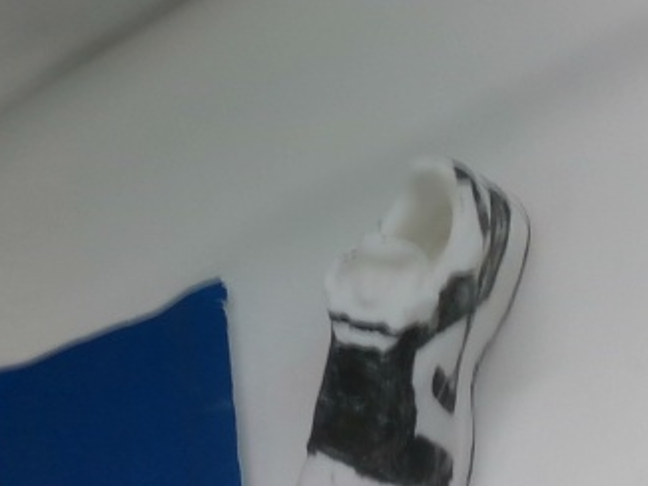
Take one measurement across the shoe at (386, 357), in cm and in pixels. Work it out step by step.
Physical size ≈ 5.7 cm
Endpoints: (329, 343), (476, 381)
Size in pixels = √((476 - 329)² + (381 - 343)²) = 152 px
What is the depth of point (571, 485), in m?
0.31
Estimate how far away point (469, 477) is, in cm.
32.8
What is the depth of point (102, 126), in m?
0.55
